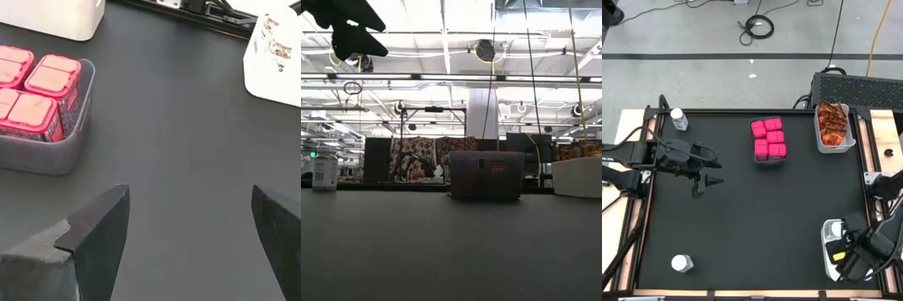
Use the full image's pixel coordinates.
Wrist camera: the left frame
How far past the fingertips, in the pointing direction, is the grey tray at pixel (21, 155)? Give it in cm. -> Looks like 17.9 centimetres.
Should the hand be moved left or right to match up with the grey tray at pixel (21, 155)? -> It's left for the grey tray at pixel (21, 155).
